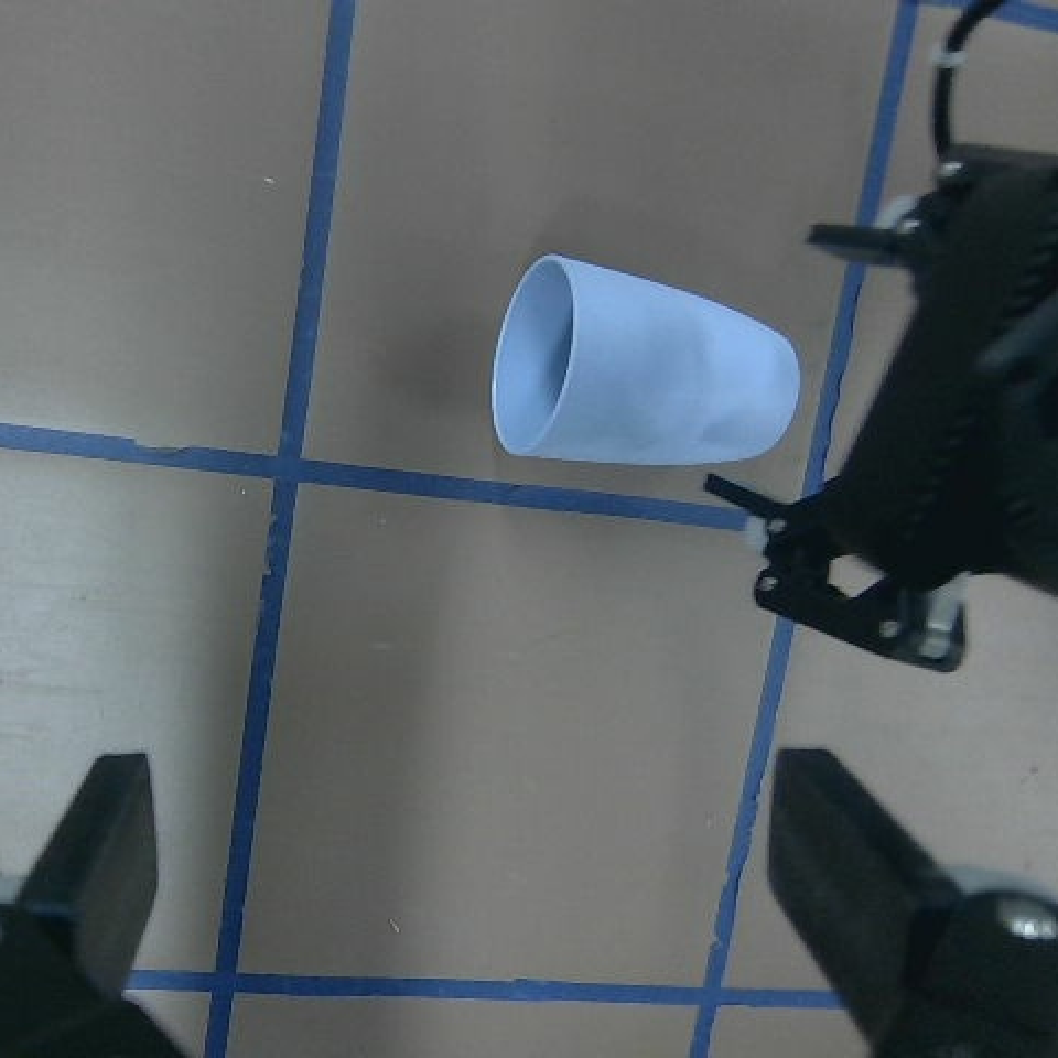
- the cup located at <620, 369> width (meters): 0.069
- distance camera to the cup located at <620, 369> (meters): 0.375
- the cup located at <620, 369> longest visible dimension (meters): 0.120
